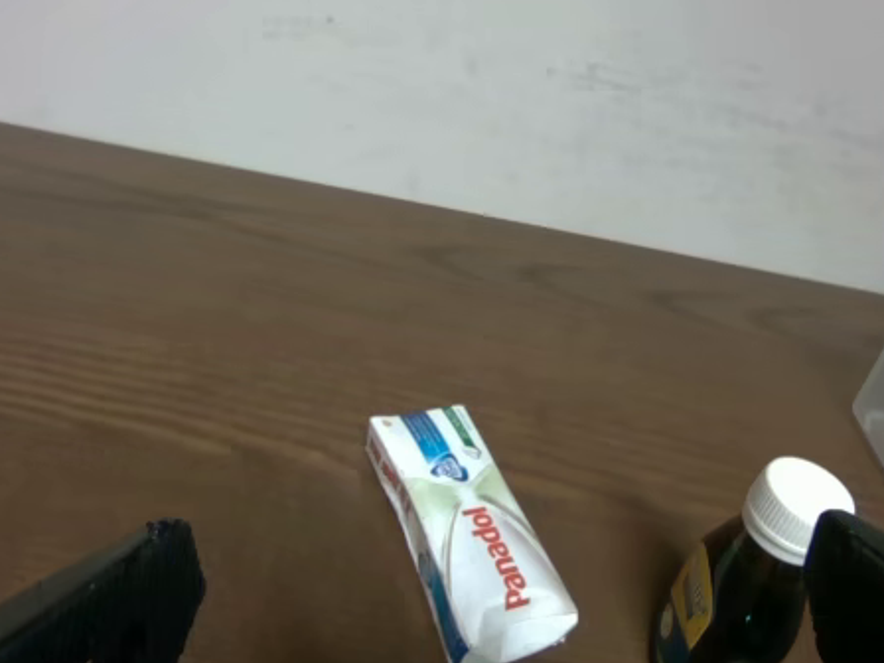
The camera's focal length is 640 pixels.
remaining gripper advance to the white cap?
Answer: 3.4 in ahead.
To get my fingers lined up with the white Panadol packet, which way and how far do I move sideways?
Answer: 0.3 in left, roughly.
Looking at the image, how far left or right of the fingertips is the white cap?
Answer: Roughly 3.9 in right.
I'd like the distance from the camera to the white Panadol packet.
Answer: About 10.4 in.
